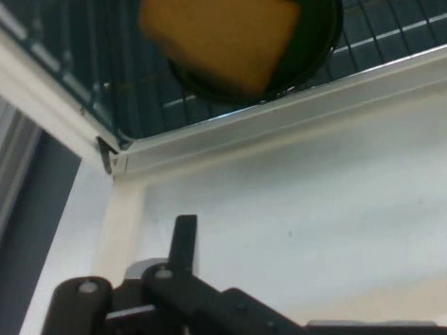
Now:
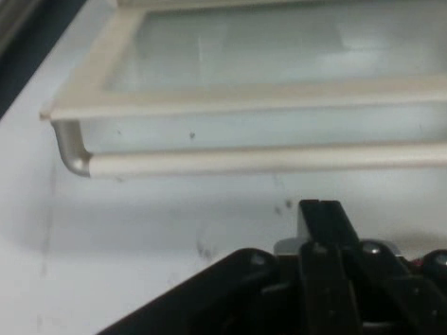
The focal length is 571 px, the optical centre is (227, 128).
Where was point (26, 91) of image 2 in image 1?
[39, 291]
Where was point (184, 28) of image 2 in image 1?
[190, 177]
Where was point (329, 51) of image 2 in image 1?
[357, 174]
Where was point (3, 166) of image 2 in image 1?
out of view
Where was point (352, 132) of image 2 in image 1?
[412, 276]
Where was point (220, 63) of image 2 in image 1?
[239, 213]
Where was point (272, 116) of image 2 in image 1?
[314, 272]
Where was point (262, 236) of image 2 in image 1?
out of view
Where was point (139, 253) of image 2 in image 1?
out of view
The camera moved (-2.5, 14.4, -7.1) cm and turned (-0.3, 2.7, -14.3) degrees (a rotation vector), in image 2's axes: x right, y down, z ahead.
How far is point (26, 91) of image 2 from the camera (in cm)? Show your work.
In image 1: (39, 291)
Lens distortion: small
Without the rotation = (39, 291) rotated by (0.3, -2.7, 14.3) degrees = (-26, 235)
Parallax in y = 235 − 91 = 144 px
Pixels from centre = 235 − 128 = 107 px
Depth = (focal length × move down − pixels from centre × move ahead) / parallax = (571 × 14.4 − 107 × (-7.1)) / 144 = (8222.4 − (-759.7)) / 144 = 8982.1 / 144 = 62.4 cm
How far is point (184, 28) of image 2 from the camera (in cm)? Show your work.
In image 1: (190, 177)
Lens distortion: small
Without the rotation = (190, 177) rotated by (0.3, -2.7, 14.3) degrees = (153, 160)
Parallax in y = 160 − 28 = 132 px
Pixels from centre = 160 − 128 = 32 px
Depth = (focal length × move down − pixels from centre × move ahead) / parallax = (571 × 14.4 − 32 × (-7.1)) / 132 = (8222.4 − (-227.2)) / 132 = 8449.6 / 132 = 64.0 cm
